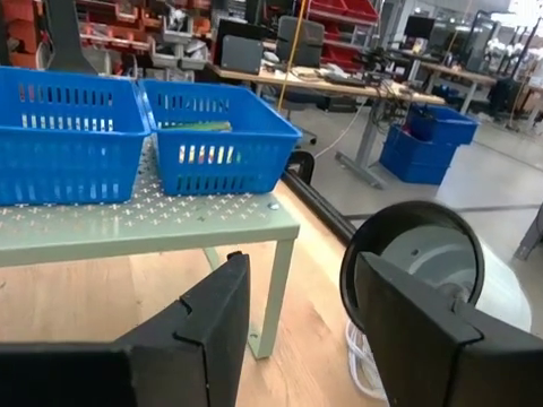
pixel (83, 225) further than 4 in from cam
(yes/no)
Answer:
yes
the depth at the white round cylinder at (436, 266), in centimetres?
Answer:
35.3
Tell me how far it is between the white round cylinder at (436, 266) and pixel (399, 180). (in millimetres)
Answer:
2995
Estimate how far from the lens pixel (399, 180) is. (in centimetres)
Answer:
318.0
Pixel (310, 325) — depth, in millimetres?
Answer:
405
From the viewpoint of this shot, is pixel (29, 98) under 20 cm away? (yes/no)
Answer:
no
